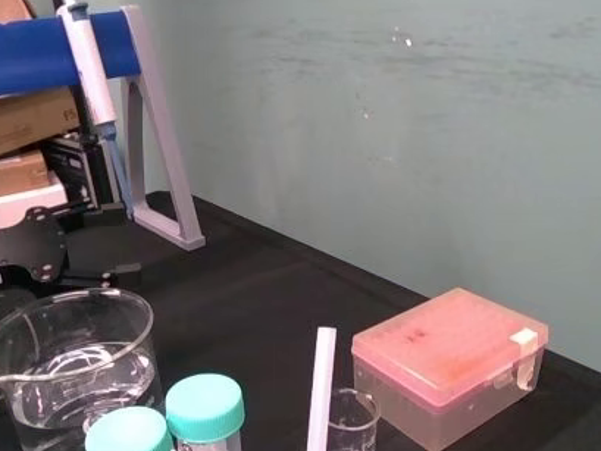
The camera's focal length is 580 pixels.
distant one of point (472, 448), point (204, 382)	point (472, 448)
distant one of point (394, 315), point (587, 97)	point (587, 97)
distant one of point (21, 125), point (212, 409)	point (21, 125)
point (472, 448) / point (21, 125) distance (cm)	174.4
